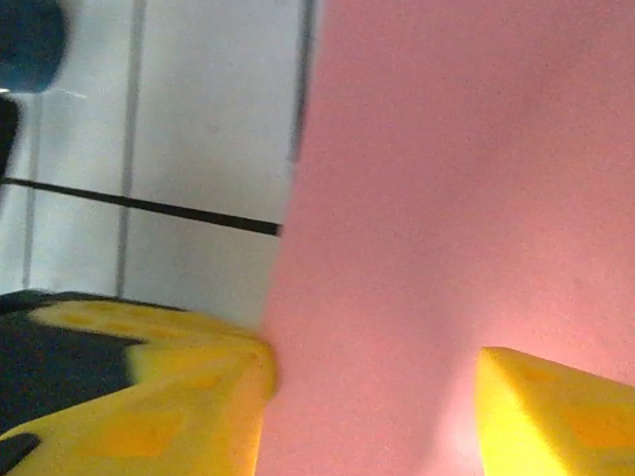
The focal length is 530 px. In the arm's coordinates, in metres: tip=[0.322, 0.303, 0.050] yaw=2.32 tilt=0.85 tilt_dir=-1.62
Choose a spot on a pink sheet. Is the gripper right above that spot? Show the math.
Pink sheet: pixel (527, 55)
Spot straight below the gripper: (469, 343)
Offset right in the image ≈ 0.018 m
Offset up in the image ≈ 0.065 m
Image right, in the arm's axes = (cos(yaw), sin(yaw)) = (cos(2.32), sin(2.32)) = (-0.681, 0.732)
Image up, in the arm's axes = (-sin(yaw), cos(yaw)) = (-0.732, -0.681)
Move = offset right · image right + offset up · image up = 0.018 · (-0.681, 0.732) + 0.065 · (-0.732, -0.681) = (-0.060, -0.031) m
New position = tip + move = (0.322, 0.303) + (-0.060, -0.031) = (0.262, 0.272) m
Length of the move = √((-0.060)² + (-0.031)²) = 0.068 m
Lined up (within 0.02 m)? 0.068 ≥ 0.02, so no
